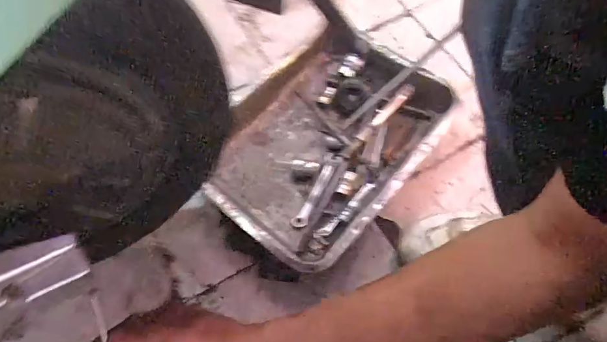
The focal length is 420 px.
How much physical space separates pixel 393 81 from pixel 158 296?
49.2cm

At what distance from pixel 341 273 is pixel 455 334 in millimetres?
277

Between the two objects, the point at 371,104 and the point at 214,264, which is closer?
the point at 214,264

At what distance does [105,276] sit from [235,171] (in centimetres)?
23.5

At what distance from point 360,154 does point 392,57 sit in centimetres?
18.4

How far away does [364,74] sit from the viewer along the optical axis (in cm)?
72.7

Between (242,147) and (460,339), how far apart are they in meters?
0.456

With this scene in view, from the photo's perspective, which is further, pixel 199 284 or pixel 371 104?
pixel 371 104

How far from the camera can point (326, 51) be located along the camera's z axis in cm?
71.6

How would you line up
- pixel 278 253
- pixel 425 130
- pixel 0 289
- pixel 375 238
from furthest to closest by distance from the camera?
pixel 425 130
pixel 375 238
pixel 278 253
pixel 0 289

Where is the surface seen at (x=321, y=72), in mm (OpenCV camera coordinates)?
(32, -170, 729)

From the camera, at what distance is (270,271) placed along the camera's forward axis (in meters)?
0.590

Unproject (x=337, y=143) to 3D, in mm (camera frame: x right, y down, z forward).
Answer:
(55, -43, 669)

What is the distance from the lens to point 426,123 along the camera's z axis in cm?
67.2

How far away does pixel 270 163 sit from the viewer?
677 mm

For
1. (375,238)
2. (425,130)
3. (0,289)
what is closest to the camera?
(0,289)

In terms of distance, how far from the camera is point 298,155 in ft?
2.225

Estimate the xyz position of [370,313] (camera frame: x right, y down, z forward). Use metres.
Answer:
(0.055, 0.117, 0.336)

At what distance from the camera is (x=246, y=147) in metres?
0.681

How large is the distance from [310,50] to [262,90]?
107 millimetres

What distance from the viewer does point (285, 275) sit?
1.936 ft

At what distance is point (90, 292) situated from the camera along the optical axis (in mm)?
561

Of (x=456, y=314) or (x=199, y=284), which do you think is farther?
(x=199, y=284)
